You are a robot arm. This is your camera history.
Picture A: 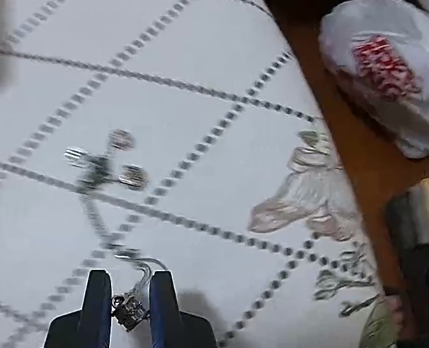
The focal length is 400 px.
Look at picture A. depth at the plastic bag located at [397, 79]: 19.2 in
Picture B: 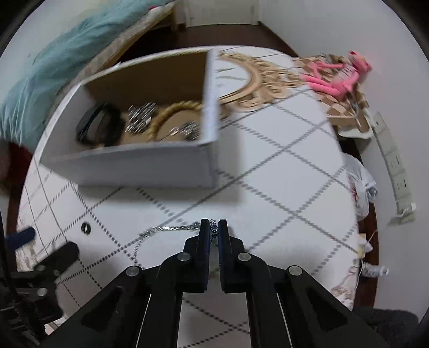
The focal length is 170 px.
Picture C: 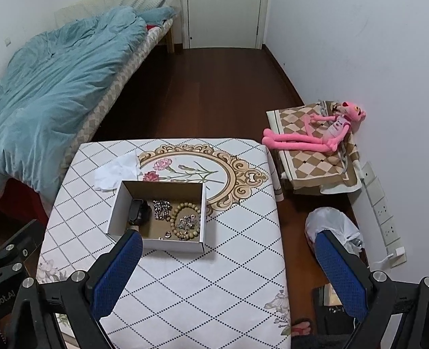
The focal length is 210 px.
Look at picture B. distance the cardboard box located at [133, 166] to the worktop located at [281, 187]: 4.9 in
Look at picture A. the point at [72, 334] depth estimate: 3.4 in
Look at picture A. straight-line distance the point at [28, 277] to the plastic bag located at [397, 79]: 19.8 in
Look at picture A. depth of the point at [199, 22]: 7.1 in
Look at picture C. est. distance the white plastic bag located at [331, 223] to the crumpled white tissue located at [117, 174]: 30.0 in
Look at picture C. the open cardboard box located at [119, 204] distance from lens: 15.0 in
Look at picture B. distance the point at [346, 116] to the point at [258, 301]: 27.2 in
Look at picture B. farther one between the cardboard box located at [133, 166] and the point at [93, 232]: the point at [93, 232]
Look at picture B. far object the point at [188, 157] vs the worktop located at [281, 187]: the worktop located at [281, 187]
